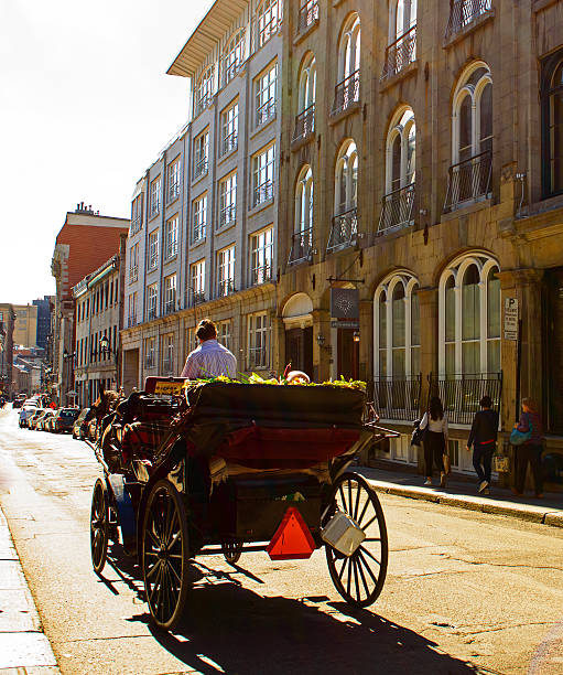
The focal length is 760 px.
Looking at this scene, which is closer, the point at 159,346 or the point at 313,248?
the point at 313,248

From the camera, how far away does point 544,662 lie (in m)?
4.48

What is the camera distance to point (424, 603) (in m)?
5.86

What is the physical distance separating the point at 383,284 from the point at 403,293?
84cm

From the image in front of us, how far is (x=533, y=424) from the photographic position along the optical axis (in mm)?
13609

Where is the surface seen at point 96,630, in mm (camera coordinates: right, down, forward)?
(-1256, 1985, 5164)

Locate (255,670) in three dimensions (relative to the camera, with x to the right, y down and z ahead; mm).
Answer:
(-152, 1913, 4383)

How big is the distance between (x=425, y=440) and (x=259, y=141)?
62.3 ft

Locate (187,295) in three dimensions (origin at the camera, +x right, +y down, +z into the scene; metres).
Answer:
(-4.97, -2.25, 40.38)

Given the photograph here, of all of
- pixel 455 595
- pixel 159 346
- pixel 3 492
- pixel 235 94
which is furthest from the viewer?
pixel 159 346

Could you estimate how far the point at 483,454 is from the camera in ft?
46.9

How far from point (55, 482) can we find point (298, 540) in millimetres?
11199

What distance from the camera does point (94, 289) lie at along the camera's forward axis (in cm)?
7056

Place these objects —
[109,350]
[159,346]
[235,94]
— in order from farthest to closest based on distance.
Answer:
[109,350] > [159,346] > [235,94]

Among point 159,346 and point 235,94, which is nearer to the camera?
point 235,94

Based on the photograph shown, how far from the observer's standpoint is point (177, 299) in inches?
1646

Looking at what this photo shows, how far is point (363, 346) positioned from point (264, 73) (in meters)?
15.2

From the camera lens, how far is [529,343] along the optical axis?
49.3 ft

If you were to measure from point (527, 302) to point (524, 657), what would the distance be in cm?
1135

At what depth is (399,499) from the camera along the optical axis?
548 inches

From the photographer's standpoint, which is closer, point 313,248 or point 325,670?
point 325,670

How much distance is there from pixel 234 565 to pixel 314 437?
2570 millimetres

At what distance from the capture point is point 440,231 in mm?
18250
